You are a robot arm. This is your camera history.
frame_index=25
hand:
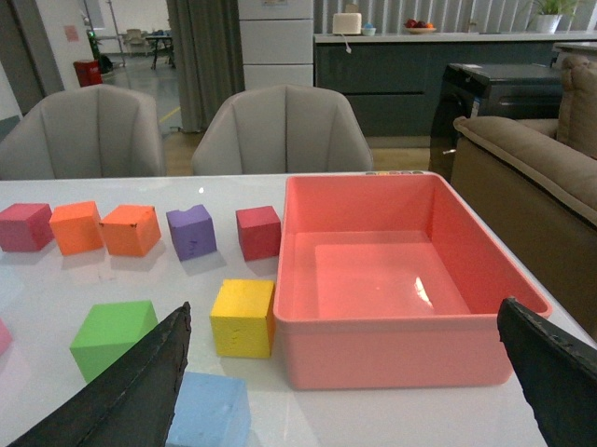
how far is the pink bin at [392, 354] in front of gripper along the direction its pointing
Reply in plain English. The pink bin at [392, 354] is 162 mm ahead.
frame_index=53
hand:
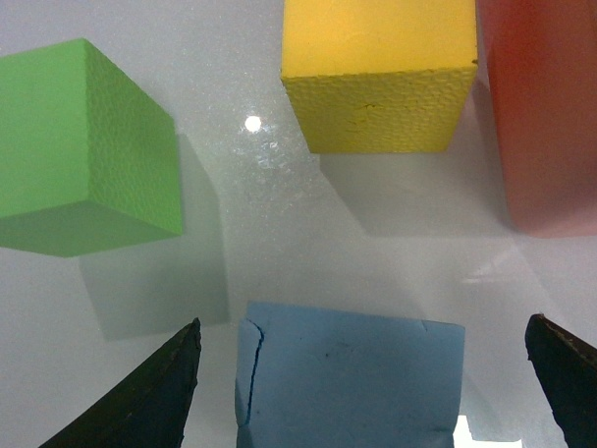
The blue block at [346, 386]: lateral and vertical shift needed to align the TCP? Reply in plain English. Correction is 0 mm to the right and 13 mm down.
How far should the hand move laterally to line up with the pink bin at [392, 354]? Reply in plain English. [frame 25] About 77 mm to the right.
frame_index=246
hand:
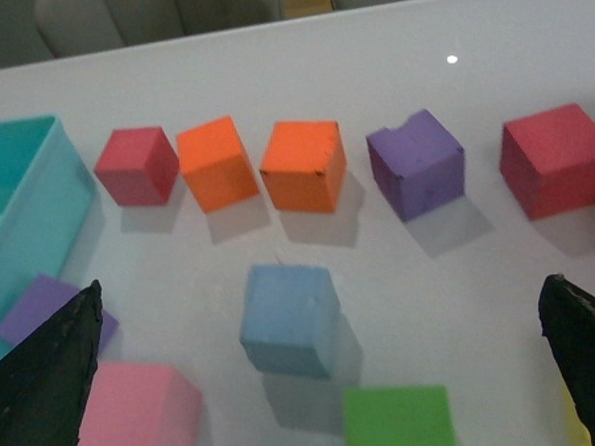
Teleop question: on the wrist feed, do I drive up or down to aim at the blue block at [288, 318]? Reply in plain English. Should be down.
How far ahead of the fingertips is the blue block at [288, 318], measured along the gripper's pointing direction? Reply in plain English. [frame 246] 189 mm in the pointing direction.
